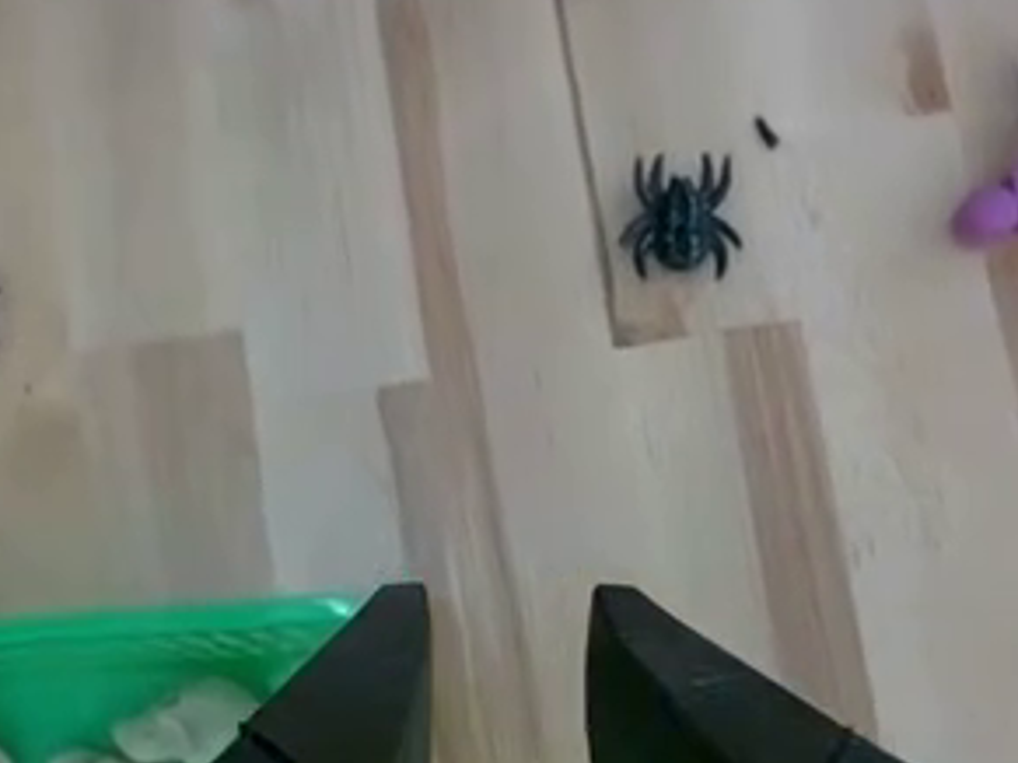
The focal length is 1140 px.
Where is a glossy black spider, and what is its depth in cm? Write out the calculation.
Position in the image: (676, 236)
Edges: (680, 269), (684, 175)
Apparent span = √((684 - 680)² + (269 - 175)²) = 94 px
Actual span ≈ 2.3 cm
Depth = focal length · actual span / apparent span = 1140 · 2.3 / 94 = 27.9 cm
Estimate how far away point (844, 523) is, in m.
0.255
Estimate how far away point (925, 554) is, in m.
0.252
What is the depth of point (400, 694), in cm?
8.1
